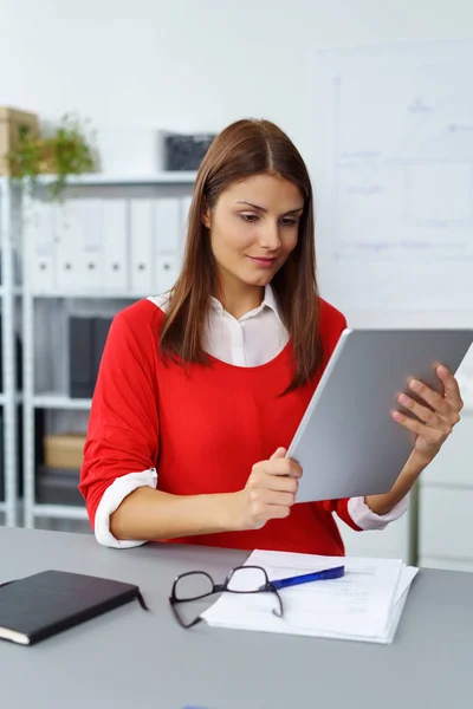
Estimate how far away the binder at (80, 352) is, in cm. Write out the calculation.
Edges: (82, 317), (82, 398)
Physical size across the line of sight ≈ 29.0 cm
Size in the image = 398 - 317 = 81 px
Focal length ≈ 870 px
Distance = focal length * physical size / size in the image = 870 * 29.0 / 81 = 311.5 cm
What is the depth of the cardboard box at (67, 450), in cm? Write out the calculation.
Edges: (44, 451), (83, 451)
Physical size across the line of sight ≈ 14.4 cm
Size in the image = 83 - 44 = 39 px
Distance = focal length * physical size / size in the image = 870 * 14.4 / 39 = 321.2 cm
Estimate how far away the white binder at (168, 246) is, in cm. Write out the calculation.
Edges: (165, 198), (165, 291)
Physical size across the line of sight ≈ 31.6 cm
Size in the image = 291 - 198 = 93 px
Distance = focal length * physical size / size in the image = 870 * 31.6 / 93 = 295.6 cm
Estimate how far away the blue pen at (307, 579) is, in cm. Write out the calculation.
Edges: (271, 586), (344, 571)
Physical size across the line of sight ≈ 10.0 cm
Size in the image = sqrt((344 - 271)^2 + (586 - 571)^2) = 75 px
Distance = focal length * physical size / size in the image = 870 * 10.0 / 75 = 116.0 cm
